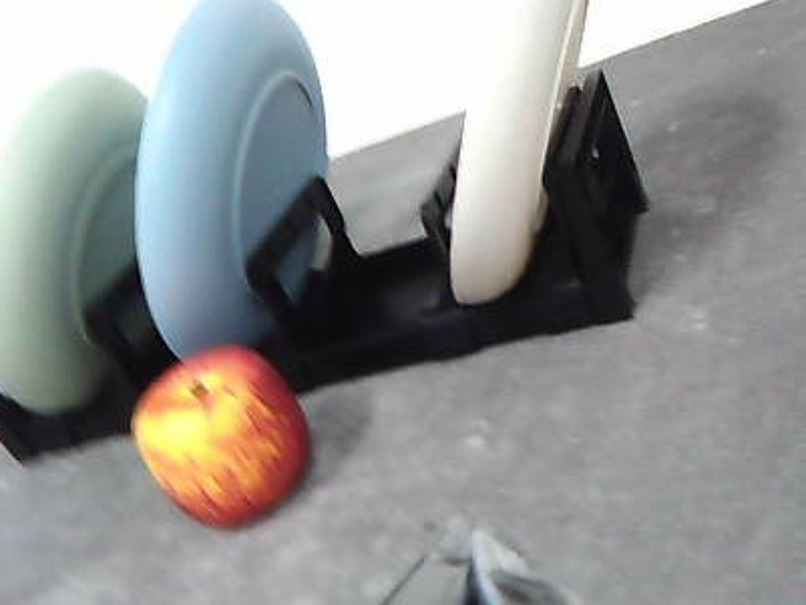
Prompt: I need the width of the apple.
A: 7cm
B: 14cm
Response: A

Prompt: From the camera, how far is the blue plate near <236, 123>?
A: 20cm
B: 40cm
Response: B

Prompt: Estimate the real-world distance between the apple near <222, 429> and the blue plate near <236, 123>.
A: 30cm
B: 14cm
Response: B

